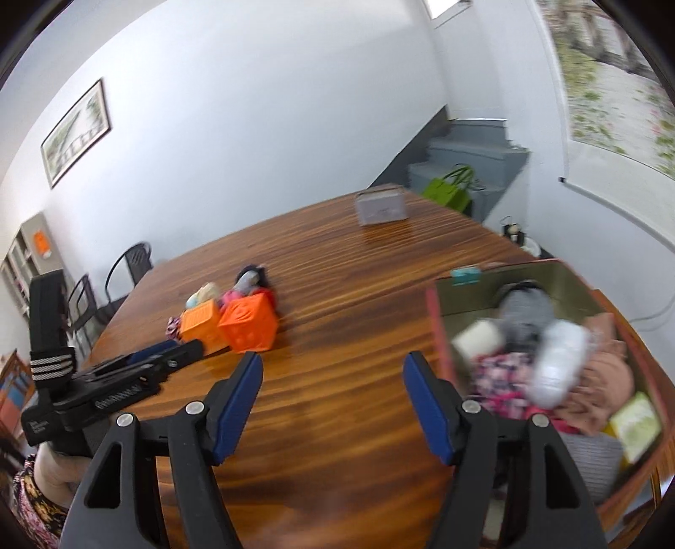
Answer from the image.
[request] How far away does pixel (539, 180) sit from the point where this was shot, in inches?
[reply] 37.3 inches.
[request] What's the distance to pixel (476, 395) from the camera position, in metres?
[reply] 0.158 metres.
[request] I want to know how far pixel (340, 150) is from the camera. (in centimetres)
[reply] 175.4 centimetres.
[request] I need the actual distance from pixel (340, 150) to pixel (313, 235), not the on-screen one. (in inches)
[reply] 58.0 inches.
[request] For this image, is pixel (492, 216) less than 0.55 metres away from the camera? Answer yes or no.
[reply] No.
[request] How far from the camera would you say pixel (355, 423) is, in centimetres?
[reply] 20.5 centimetres.
